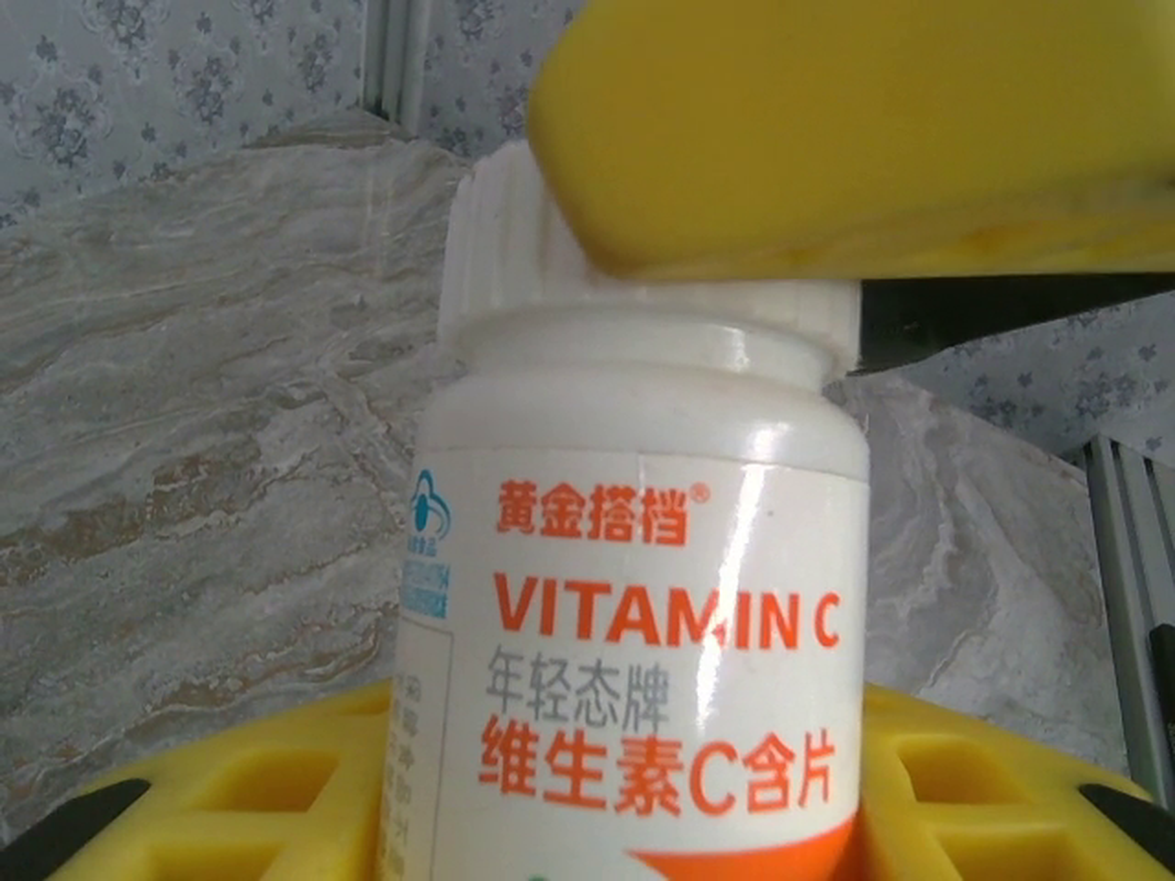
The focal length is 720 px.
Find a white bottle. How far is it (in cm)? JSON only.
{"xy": [630, 641], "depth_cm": 5.3}
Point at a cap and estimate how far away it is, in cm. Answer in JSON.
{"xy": [516, 257], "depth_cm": 6.0}
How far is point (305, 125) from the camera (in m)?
0.609
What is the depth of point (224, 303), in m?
0.431
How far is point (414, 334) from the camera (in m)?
0.459
